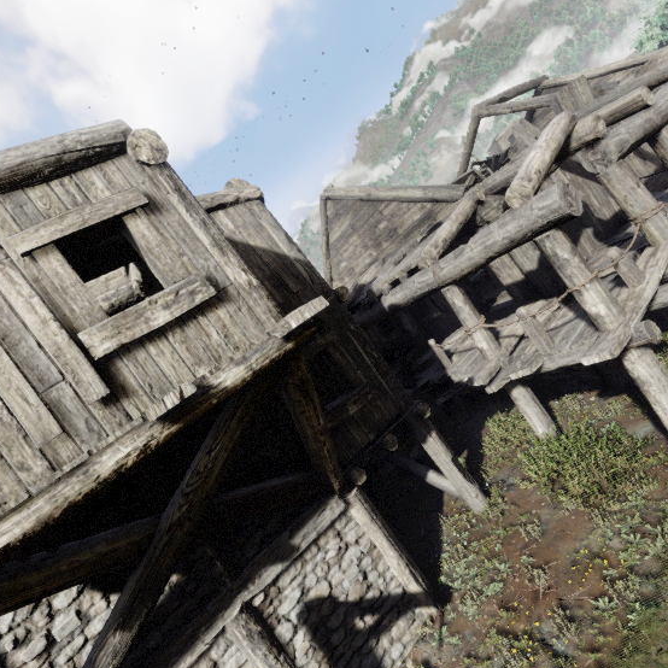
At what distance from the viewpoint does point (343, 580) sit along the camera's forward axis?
6.18 metres

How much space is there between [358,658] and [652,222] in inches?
349

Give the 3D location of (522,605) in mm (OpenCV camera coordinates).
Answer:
(2888, 4176, 5902)

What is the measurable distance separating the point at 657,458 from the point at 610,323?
8.69 feet

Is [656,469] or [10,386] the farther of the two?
[656,469]

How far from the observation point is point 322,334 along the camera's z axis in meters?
7.41

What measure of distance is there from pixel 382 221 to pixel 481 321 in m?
5.16

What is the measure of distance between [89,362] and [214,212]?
4315 mm

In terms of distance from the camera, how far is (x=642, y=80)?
9.65 m

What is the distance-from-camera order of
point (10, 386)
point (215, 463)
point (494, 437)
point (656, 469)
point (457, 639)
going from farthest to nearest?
point (494, 437) > point (656, 469) > point (457, 639) > point (215, 463) > point (10, 386)

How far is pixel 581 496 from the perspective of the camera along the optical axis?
22.9 feet

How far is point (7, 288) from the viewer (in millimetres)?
3487

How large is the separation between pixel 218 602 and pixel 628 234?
36.2ft

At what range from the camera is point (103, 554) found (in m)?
3.92

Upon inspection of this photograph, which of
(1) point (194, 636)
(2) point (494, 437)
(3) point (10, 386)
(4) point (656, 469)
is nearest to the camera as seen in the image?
(3) point (10, 386)

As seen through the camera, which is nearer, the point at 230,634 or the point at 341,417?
the point at 230,634

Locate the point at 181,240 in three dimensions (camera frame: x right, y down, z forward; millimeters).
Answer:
(-1712, -1044, 4294)

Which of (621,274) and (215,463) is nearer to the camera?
(215,463)

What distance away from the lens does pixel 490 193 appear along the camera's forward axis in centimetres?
904

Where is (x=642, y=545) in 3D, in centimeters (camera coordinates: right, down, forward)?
(439, 302, 557)

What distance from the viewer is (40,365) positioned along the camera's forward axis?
3.45 m

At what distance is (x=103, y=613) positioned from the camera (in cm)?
483

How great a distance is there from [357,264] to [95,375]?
37.3ft
